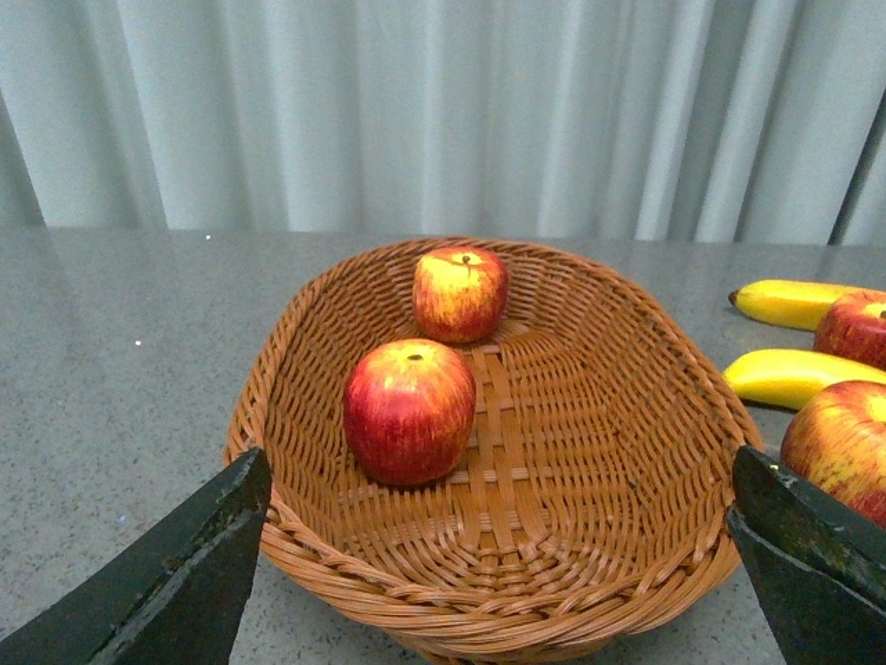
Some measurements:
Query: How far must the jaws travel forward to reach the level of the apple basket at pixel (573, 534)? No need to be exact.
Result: 10 centimetres
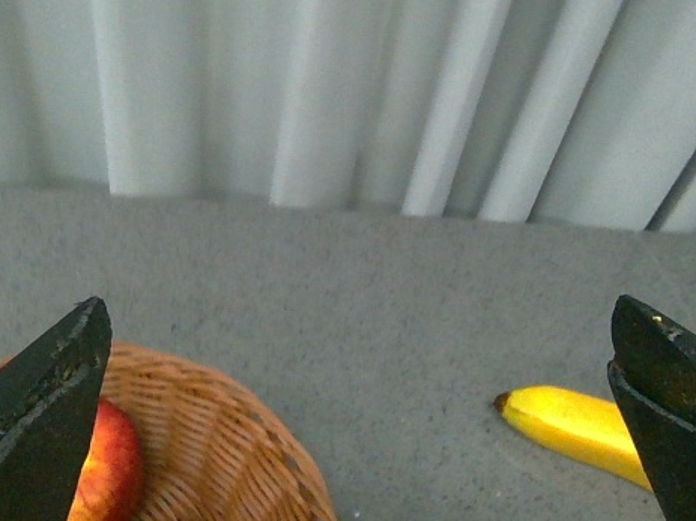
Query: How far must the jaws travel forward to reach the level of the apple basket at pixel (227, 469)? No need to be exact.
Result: 11 centimetres
